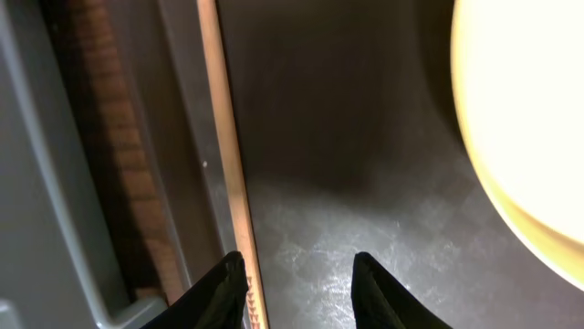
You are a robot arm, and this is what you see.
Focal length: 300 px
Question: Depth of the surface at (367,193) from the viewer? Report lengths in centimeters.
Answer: 12.1 centimeters

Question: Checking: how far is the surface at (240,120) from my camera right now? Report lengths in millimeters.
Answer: 123 millimeters

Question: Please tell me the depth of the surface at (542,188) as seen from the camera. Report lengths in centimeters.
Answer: 10.8 centimeters

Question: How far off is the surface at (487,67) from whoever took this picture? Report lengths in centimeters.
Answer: 10.2 centimeters

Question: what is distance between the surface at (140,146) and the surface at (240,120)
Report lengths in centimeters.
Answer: 4.7 centimeters

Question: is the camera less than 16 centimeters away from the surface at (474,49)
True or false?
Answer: true

